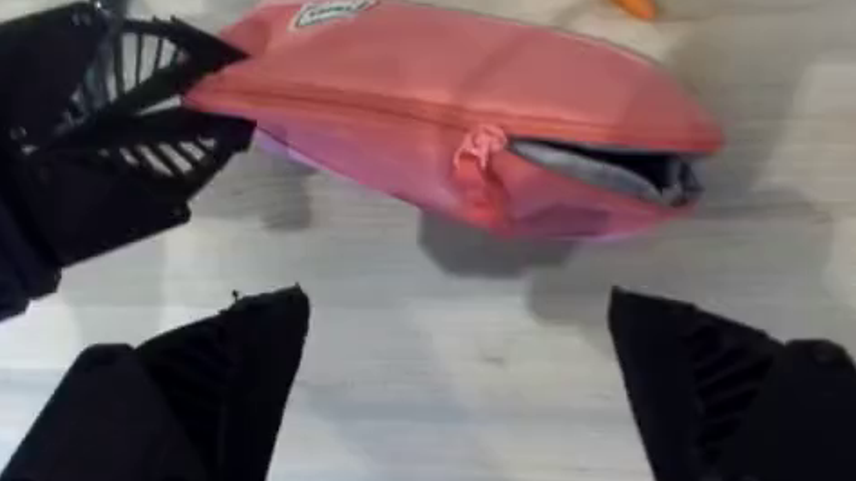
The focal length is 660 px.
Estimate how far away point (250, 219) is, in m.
0.374
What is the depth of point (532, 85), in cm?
23.8
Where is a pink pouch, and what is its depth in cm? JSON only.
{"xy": [504, 120], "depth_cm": 23.1}
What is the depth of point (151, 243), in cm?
39.4
